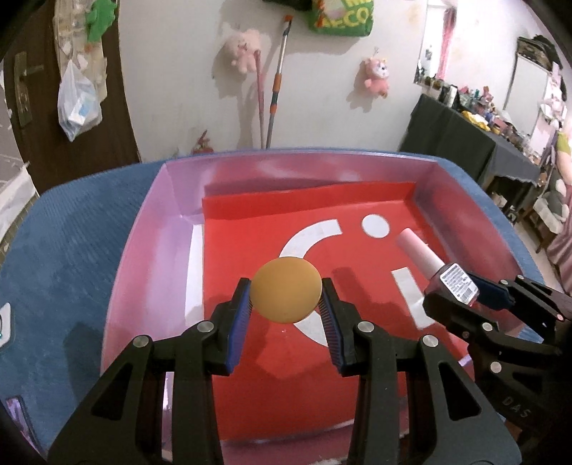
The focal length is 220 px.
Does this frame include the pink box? yes
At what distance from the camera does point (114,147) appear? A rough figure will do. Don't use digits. thirty-two inches
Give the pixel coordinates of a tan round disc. (285,290)
